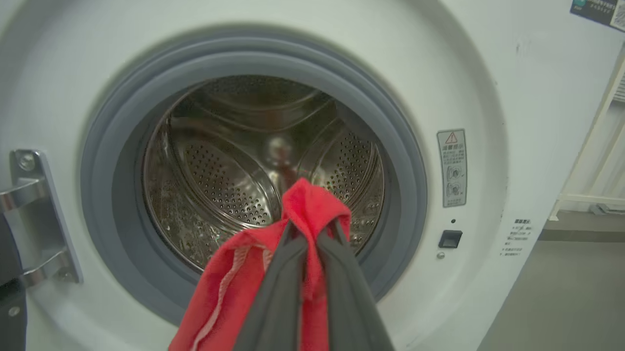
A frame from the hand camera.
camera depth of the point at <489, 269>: 231 millimeters.
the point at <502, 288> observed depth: 239 millimeters.
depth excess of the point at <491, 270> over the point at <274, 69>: 53 millimeters.
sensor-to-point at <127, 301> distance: 270 millimeters.
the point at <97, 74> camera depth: 179 millimeters.
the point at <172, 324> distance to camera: 285 millimeters.
